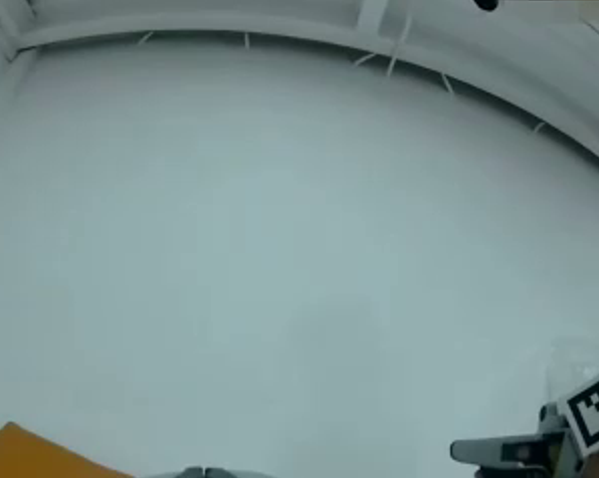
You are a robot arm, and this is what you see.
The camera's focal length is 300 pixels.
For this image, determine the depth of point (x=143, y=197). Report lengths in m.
1.034
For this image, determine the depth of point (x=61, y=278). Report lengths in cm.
83.8
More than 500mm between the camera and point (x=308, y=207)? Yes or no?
yes
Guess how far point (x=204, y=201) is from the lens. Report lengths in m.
1.073
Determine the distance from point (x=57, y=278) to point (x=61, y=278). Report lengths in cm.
1.7
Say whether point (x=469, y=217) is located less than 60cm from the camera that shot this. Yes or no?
no
